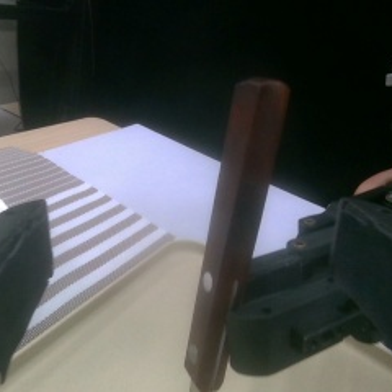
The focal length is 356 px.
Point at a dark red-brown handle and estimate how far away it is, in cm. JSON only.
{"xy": [236, 237], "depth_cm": 10.4}
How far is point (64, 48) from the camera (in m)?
1.364
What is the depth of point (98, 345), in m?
0.246
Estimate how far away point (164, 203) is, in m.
0.422
